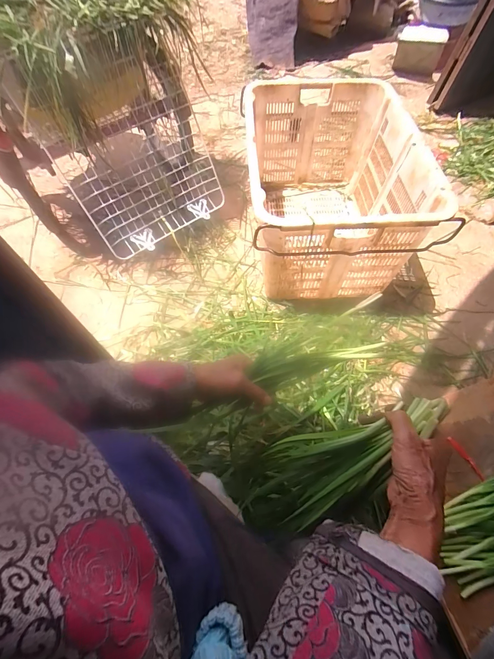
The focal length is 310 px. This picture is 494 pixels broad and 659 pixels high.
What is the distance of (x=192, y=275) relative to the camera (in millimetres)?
1106

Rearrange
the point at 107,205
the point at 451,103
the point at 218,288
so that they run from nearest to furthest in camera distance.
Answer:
the point at 107,205 < the point at 218,288 < the point at 451,103

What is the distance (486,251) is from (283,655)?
143.0cm

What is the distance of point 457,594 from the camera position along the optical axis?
44.1cm

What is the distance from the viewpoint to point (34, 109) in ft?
2.55

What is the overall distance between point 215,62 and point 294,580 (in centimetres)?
277.0

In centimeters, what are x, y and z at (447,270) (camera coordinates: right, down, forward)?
(74.8, -21.9, 114.6)

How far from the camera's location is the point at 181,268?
1.12 m

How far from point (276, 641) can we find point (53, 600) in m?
0.18

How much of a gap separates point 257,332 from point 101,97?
78.9 cm

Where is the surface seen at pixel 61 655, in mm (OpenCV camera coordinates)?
(-89, 155, 146)

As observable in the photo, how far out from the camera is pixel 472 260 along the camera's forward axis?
117.5 centimetres

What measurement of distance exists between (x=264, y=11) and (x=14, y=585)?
276.9cm

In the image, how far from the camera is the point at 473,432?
54.9 cm

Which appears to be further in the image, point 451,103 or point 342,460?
point 451,103

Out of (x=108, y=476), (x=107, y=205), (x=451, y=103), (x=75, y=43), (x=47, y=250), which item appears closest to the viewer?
(x=108, y=476)

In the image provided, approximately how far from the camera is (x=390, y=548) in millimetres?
282

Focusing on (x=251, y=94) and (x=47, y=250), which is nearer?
(x=251, y=94)

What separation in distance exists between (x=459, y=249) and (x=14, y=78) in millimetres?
1476

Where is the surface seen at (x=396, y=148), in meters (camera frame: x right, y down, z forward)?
(0.489, -0.592, 1.001)

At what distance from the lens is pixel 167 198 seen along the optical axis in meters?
1.02

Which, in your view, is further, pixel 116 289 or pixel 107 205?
pixel 116 289

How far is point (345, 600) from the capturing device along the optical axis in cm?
25.7
